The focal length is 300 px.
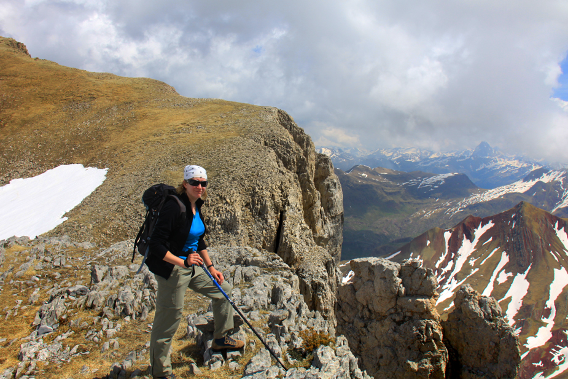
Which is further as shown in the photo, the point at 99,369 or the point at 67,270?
the point at 67,270

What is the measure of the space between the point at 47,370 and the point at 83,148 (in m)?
45.4

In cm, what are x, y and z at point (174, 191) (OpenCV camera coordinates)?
(-263, 4, 708)

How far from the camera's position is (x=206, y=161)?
3439cm

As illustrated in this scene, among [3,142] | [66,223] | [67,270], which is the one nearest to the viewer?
[67,270]

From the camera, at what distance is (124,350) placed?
1019 cm

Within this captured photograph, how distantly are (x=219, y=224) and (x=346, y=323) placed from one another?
46.9 feet

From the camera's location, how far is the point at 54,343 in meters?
10.1

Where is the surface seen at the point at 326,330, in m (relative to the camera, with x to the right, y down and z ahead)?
(1.59, 5.35, 11.41)

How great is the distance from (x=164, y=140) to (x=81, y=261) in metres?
27.5

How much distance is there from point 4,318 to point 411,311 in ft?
77.8

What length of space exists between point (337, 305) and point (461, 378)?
33.0 feet

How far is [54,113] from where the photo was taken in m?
55.8

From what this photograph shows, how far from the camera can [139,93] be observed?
219 ft

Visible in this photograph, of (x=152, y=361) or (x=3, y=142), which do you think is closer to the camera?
(x=152, y=361)

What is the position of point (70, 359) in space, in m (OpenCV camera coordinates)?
(-6.85, 5.44, 9.45)

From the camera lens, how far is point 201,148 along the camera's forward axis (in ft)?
122

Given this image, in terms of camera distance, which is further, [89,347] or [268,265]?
[268,265]

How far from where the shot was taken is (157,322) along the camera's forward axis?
7050 millimetres

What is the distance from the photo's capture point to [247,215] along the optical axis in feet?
101

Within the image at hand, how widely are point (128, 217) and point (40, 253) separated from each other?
34.0 feet

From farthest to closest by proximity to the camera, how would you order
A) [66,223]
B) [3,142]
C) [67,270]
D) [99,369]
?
[3,142] > [66,223] > [67,270] > [99,369]

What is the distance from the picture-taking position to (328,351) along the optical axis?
965 centimetres
